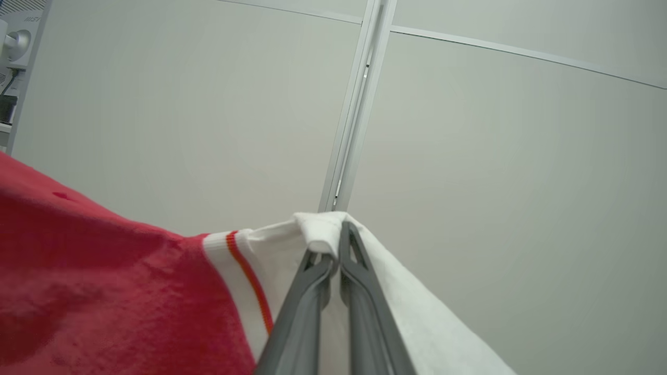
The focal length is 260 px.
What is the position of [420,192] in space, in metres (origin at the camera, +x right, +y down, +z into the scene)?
(0.206, 0.013, 0.600)

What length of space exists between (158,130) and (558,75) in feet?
3.21

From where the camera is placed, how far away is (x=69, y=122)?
2.181 feet

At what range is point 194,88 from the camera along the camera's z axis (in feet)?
2.15

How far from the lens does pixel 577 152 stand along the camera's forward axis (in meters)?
0.56

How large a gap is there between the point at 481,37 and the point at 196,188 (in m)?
0.78

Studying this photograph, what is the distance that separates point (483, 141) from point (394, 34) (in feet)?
1.08

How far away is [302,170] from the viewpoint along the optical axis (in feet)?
2.07

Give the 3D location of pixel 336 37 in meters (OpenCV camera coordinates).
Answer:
(0.014, -0.369, 0.635)

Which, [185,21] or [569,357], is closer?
[569,357]

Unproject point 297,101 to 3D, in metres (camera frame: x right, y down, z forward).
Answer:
(-0.083, -0.212, 0.639)

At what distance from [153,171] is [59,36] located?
47.8cm

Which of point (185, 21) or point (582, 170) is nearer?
point (582, 170)

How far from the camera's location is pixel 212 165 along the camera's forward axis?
25.51 inches

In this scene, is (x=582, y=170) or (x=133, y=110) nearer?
(x=582, y=170)

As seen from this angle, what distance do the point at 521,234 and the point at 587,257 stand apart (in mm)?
147

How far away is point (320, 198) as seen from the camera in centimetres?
62.7

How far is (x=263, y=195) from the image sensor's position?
2.086 feet

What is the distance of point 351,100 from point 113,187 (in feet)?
2.12

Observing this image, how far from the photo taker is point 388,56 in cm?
61.6

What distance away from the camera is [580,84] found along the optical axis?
56.6cm
